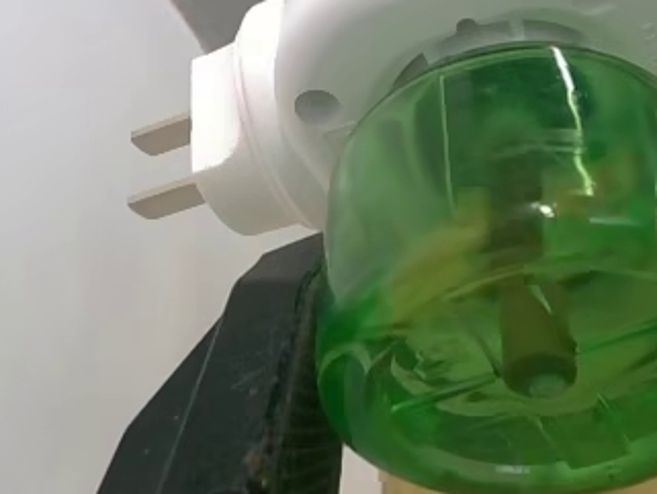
The surface at 281,148 further away than the surface at 463,480? Yes or no?
Answer: yes
Which is closer to the camera if you compare the surface at 520,425 and the surface at 246,160?
Answer: the surface at 520,425
What is the depth value of the surface at 381,52?
Answer: around 84 millimeters
Work out how far the surface at 246,160 is from the surface at 381,52.
Answer: around 28 millimeters
distance from camera to the surface at 547,42?
Answer: around 77 millimeters
